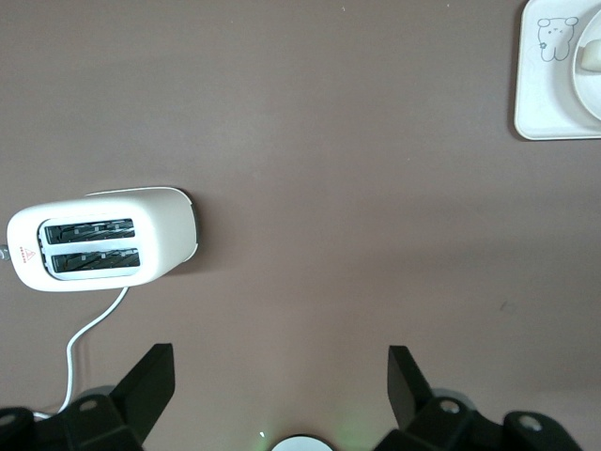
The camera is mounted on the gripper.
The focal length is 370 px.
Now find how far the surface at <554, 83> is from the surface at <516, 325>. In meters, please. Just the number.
0.414

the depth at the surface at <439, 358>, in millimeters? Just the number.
672

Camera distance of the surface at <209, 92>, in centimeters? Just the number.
60.5

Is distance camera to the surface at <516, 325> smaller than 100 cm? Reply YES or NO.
YES

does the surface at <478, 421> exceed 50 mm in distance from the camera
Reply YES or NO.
YES

